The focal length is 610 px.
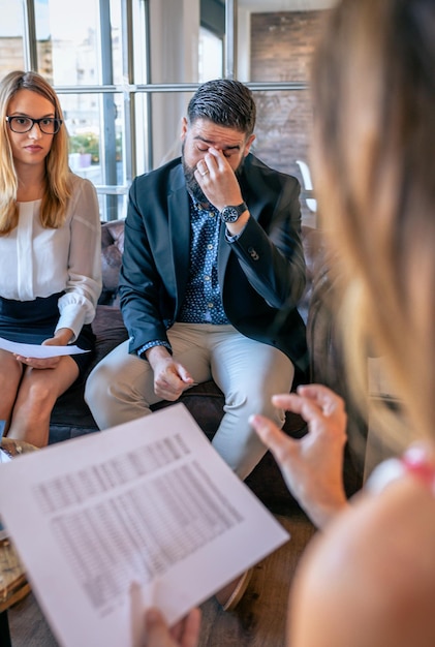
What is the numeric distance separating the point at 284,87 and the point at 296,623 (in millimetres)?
3017

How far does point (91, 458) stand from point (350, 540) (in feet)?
1.66

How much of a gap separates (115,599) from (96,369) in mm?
1333

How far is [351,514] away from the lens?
0.48 meters

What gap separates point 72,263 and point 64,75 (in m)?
3.06

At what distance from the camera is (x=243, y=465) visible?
181 centimetres

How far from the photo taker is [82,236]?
221cm

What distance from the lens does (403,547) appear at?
0.44 m

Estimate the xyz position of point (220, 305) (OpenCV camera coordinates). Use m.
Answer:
(0.01, -0.06, 2.09)

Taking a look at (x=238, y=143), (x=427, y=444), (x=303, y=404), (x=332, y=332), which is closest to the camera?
(x=427, y=444)

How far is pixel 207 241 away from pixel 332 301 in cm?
113

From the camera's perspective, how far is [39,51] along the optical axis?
14.4 ft

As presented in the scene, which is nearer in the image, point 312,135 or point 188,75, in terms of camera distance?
point 312,135

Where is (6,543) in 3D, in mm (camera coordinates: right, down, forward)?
(-414, 432, 1208)

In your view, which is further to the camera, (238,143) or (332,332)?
(238,143)

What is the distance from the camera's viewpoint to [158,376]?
72.4 inches

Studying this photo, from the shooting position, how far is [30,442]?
1.86m

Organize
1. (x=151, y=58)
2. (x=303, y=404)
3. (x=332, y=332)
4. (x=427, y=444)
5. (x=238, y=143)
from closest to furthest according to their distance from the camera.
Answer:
(x=427, y=444)
(x=303, y=404)
(x=332, y=332)
(x=238, y=143)
(x=151, y=58)

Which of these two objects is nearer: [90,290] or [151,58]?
[90,290]

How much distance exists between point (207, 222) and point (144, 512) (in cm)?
139

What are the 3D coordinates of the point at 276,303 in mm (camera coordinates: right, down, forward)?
(185, -63, 1936)

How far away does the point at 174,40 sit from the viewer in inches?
209

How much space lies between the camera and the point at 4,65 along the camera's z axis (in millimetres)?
4336
